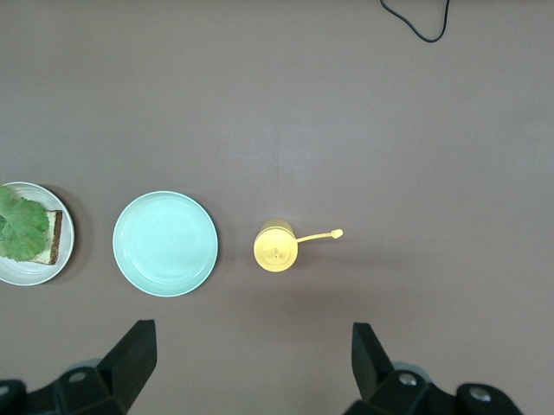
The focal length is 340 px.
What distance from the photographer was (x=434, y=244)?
0.621 metres

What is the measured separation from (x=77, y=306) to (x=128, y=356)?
655 millimetres

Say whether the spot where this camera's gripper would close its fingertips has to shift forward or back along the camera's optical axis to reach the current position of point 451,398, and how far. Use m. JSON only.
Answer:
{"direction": "back", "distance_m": 0.062}

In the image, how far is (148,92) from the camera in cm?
62.7

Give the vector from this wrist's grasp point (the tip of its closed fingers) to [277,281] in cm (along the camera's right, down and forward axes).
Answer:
(0.8, 7.9, 47.6)

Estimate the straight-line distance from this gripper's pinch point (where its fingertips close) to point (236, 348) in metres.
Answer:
0.538

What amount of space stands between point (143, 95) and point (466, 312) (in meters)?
0.735

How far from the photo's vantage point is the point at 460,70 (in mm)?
600

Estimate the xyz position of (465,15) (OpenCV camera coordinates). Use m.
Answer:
(0.333, -0.346, 0.594)

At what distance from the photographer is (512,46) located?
1.947 feet

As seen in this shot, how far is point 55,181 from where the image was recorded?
0.647 m

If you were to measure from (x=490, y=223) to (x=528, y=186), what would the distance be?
0.095m

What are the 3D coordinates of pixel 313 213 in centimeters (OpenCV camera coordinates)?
(6.5, 0.8, 62.7)

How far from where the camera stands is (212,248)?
0.626 m

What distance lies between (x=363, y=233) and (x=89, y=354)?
1.946ft

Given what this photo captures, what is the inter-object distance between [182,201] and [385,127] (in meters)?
0.400

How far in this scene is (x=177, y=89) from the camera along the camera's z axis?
0.625 metres

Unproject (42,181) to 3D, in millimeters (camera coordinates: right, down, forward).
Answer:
(-461, -53, 648)

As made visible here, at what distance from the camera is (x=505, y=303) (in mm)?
623

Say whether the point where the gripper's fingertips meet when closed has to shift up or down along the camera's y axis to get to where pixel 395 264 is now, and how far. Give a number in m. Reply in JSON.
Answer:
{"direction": "down", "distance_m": 0.046}

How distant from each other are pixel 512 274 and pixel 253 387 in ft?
1.773

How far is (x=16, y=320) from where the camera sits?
2.194ft
